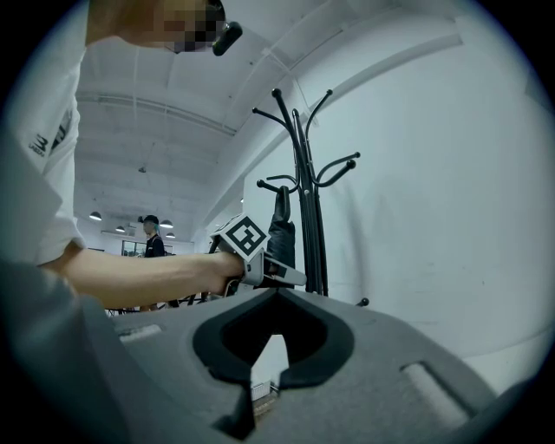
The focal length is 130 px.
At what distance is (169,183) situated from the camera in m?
3.745

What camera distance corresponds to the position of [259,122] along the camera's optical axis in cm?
158.5

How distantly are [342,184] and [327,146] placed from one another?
291 mm

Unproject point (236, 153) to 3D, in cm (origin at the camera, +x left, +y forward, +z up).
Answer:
(73.4, 210.2, 119.4)

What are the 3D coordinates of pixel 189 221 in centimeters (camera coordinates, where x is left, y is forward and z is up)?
(391.2, 515.5, -3.5)

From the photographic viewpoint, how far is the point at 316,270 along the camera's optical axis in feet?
0.950

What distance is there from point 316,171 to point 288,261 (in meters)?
0.640

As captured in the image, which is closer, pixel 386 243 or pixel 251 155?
pixel 386 243

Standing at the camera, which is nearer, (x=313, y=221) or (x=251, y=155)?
(x=313, y=221)

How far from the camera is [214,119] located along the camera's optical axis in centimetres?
195.8

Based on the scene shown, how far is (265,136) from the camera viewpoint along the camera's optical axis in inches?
52.43

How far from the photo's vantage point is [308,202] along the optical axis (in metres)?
0.327

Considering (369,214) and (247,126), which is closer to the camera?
(369,214)

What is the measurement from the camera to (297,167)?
36.9 cm

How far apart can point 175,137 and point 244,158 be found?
224.2 cm

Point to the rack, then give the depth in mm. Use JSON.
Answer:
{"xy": [305, 200], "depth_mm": 333}

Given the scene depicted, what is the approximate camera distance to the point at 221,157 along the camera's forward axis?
2.959 m

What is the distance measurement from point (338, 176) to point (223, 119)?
2.733 meters
